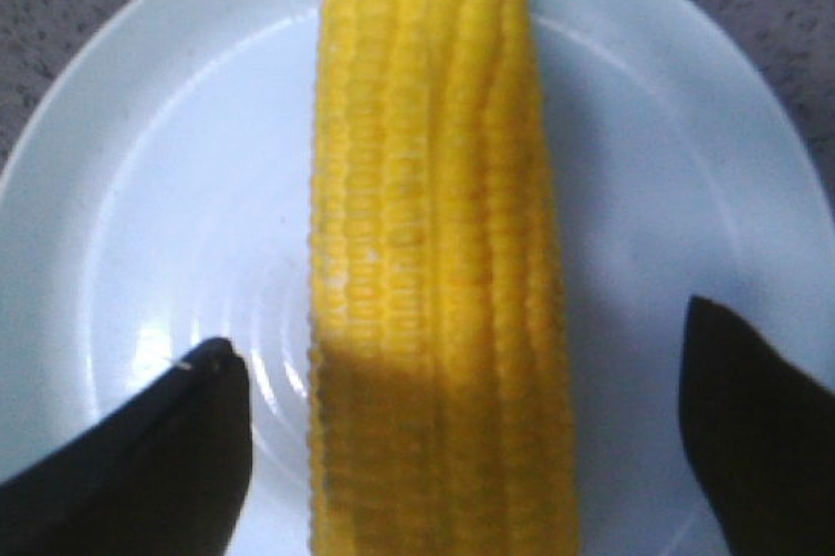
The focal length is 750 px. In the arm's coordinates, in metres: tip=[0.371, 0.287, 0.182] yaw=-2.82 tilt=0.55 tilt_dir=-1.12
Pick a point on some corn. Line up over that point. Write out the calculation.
Corn: pixel (432, 214)
Going straight down, the gripper lands at: (477, 383)
Gap right in the picture ≈ -0.007 m
Gap up in the picture ≈ 0.028 m
Picture right, in the arm's axes = (cos(yaw), sin(yaw)) = (cos(-2.82), sin(-2.82)) = (-0.949, -0.316)
Picture up, in the arm's axes = (-sin(yaw), cos(yaw)) = (0.316, -0.949)
Move = gap right × picture right + gap up × picture up = -0.007 × (-0.949, -0.316) + 0.028 × (0.316, -0.949) = (0.015, -0.024) m
New position = tip + move = (0.371, 0.287) + (0.015, -0.024) = (0.386, 0.263) m
Length of the move = √(0.015² + (-0.024)²) = 0.028 m
Lined up to begin with (within 0.02 m)? 0.028 ≥ 0.02, so no
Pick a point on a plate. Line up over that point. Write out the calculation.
Plate: pixel (170, 182)
Going straight down, the gripper lands at: (477, 383)
Gap right in the picture ≈ -0.074 m
Gap up in the picture ≈ 0.044 m
Picture right, in the arm's axes = (cos(yaw), sin(yaw)) = (cos(-2.82), sin(-2.82)) = (-0.949, -0.316)
Picture up, in the arm's axes = (-sin(yaw), cos(yaw)) = (0.316, -0.949)
Move = gap right × picture right + gap up × picture up = -0.074 × (-0.949, -0.316) + 0.044 × (0.316, -0.949) = (0.084, -0.018) m
New position = tip + move = (0.371, 0.287) + (0.084, -0.018) = (0.455, 0.269) m
Length of the move = √(0.084² + (-0.018)²) = 0.086 m
Lined up to begin with (within 0.02 m)? 0.086 ≥ 0.02, so no
